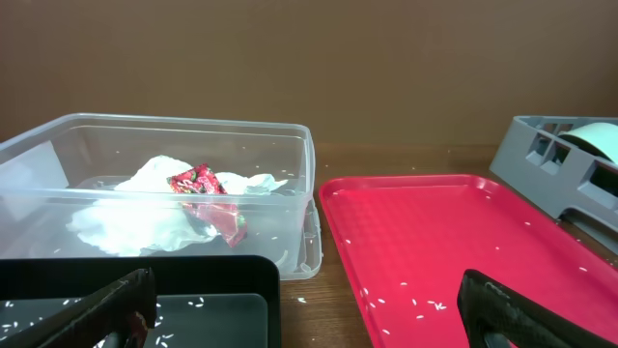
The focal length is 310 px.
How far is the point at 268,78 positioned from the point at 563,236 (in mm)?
501

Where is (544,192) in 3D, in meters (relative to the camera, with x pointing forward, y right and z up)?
(0.471, 0.357, -0.027)

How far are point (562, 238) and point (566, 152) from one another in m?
0.14

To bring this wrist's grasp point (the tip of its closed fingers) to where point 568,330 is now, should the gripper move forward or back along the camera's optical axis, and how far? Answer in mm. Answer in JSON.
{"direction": "back", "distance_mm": 35}

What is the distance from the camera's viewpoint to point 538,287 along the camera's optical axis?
327 millimetres

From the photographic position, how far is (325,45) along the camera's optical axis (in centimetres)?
55.2

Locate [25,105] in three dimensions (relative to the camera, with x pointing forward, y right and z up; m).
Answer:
(0.545, -0.498, 0.122)

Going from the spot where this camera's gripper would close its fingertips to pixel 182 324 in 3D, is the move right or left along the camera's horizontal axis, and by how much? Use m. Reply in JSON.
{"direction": "left", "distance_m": 0.107}

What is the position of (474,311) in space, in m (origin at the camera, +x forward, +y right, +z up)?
(0.086, 0.046, -0.038)

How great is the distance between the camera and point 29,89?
1.749ft

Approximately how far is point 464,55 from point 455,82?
0.167 feet

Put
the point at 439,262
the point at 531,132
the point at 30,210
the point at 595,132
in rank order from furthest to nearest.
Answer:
the point at 531,132, the point at 595,132, the point at 439,262, the point at 30,210

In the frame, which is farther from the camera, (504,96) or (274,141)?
(504,96)

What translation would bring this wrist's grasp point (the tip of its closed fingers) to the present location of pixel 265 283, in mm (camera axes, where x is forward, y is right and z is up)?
(195, -40, -67)

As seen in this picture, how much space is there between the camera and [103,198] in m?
0.28

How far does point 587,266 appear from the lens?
357 millimetres

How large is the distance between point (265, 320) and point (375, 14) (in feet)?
1.65

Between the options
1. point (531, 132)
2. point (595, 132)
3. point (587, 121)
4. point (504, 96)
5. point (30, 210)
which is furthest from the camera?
point (504, 96)

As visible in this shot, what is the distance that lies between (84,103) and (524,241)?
2.382ft

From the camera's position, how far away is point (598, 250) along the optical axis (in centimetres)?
38.9

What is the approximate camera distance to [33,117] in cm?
55.6

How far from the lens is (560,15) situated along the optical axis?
571mm

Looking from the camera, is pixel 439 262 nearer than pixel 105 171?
Yes

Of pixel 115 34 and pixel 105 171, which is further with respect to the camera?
pixel 115 34

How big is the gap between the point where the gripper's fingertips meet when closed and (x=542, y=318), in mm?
58

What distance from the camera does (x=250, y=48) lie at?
54.1 centimetres

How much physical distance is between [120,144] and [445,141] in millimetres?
602
